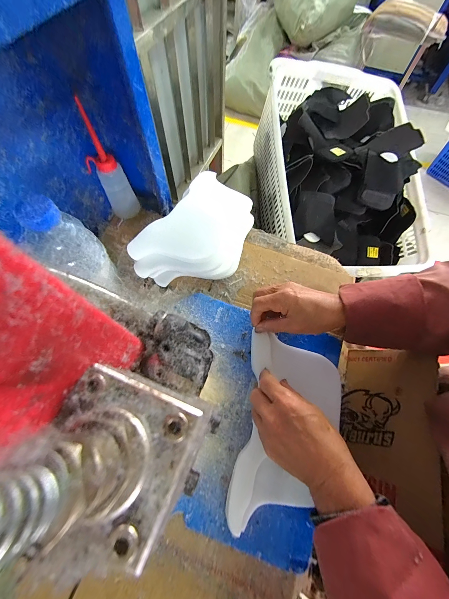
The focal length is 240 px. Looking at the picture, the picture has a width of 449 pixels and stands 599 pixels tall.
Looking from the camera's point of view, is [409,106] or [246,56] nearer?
[246,56]

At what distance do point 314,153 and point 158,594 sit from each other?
858 millimetres

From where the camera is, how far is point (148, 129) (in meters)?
0.354

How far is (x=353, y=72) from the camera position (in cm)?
65.7

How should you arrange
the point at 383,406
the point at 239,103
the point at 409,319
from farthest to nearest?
the point at 239,103
the point at 383,406
the point at 409,319

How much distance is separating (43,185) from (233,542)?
533 mm

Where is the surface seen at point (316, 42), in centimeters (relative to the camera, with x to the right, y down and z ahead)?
(55.1, -154.1, 144.1)

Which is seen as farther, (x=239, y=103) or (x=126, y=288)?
(x=239, y=103)

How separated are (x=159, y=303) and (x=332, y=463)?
0.323 meters

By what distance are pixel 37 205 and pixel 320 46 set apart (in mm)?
2020

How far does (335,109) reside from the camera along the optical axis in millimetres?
640

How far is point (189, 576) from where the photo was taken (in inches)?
11.00

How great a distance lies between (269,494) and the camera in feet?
1.010

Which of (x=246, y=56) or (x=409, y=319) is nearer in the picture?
(x=409, y=319)

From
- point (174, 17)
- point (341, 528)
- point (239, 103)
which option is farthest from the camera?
point (239, 103)

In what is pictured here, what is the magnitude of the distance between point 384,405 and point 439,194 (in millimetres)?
1682

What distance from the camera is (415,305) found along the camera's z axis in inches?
11.44

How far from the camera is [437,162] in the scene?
1436 millimetres

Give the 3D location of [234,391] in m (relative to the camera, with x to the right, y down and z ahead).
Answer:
(0.015, 0.138, 0.363)

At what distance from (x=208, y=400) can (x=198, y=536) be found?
15.3 cm

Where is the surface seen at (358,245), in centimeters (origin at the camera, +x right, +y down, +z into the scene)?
(36.9, -14.8, 66.1)

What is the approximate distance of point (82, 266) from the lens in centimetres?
33.1

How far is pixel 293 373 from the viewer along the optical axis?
363 mm
